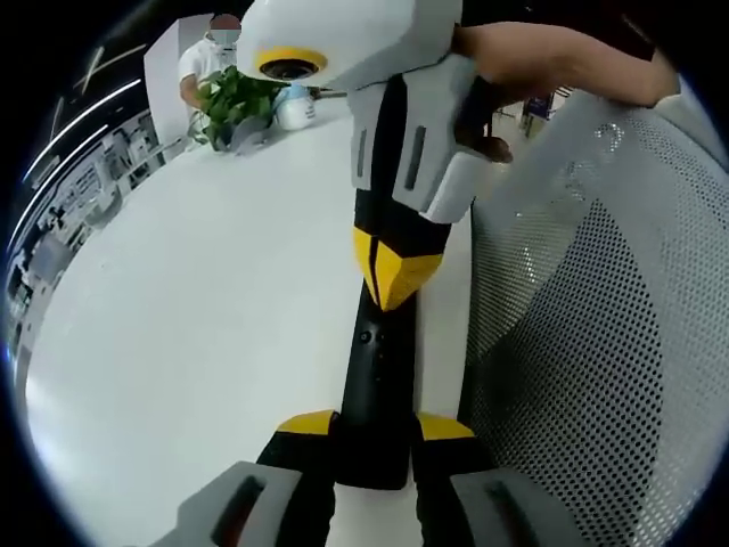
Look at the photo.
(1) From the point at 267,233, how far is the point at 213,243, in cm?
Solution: 7.2cm
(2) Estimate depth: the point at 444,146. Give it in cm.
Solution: 7.0cm
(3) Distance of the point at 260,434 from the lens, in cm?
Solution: 11.3cm
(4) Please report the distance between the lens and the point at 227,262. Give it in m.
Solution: 0.204m
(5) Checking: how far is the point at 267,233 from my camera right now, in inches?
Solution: 9.0in
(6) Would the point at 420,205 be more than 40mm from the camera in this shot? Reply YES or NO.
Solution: YES
